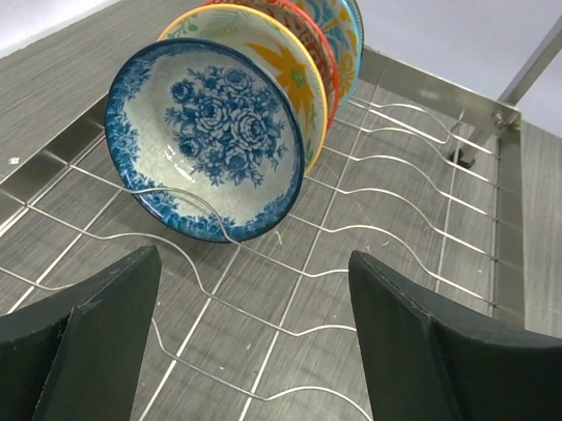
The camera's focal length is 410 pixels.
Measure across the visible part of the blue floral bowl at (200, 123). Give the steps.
Real size ≈ 11.8 cm
Edges: (118, 72), (290, 206)
Size in pixels = √((290 - 118)² + (206 - 72)²) = 218 px
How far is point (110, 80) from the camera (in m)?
0.384
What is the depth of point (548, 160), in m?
0.443
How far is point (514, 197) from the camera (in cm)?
29.8
